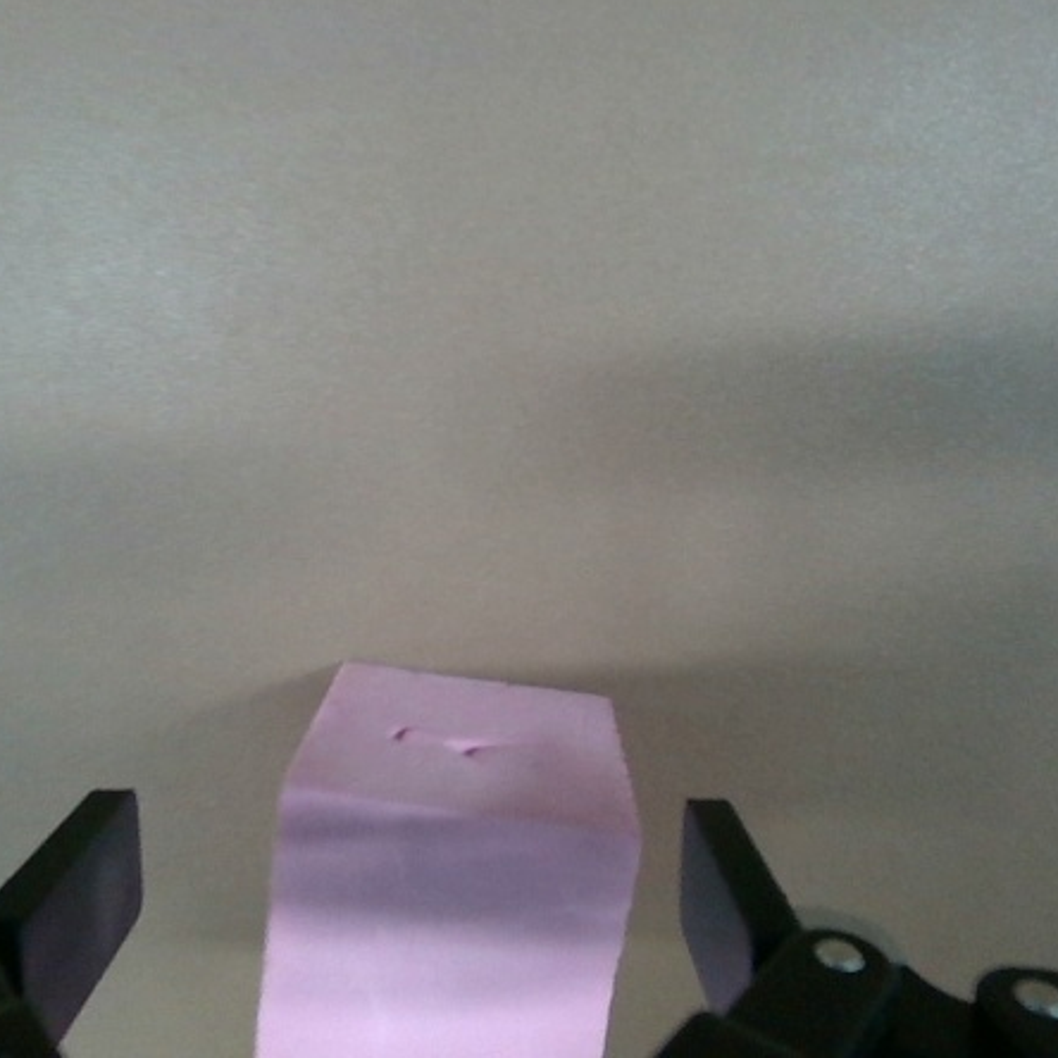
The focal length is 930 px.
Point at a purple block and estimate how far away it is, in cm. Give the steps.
Pixel: (453, 868)
Endpoints: (274, 857), (630, 892)
Apparent size = sqrt((630 - 274)**2 + (892 - 857)**2) = 358 px
Real size ~ 6.2 cm
Distance = focal length * real size / apparent size = 930 * 6.2 / 358 = 16.1 cm
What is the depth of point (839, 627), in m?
0.21
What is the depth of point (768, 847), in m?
0.22
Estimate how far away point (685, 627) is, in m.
0.21
